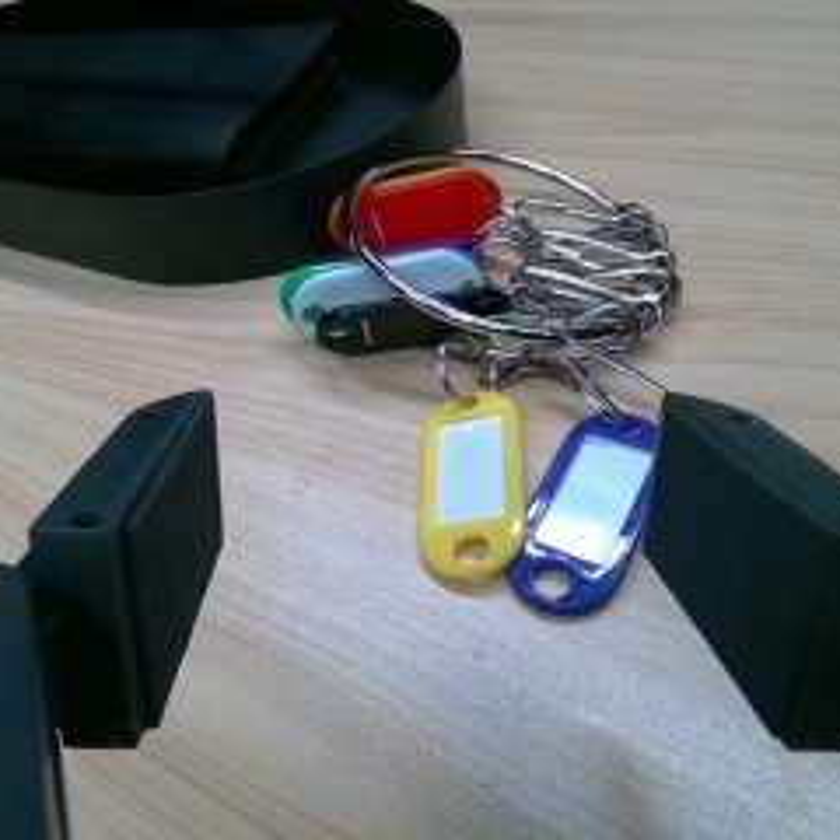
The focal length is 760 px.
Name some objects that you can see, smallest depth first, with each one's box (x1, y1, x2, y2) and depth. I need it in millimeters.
- blue key tag: [508, 413, 658, 616]; 146 mm
- yellow key tag: [416, 392, 525, 584]; 149 mm
- metal key ring: [343, 147, 637, 343]; 173 mm
- red key tag: [329, 164, 500, 252]; 209 mm

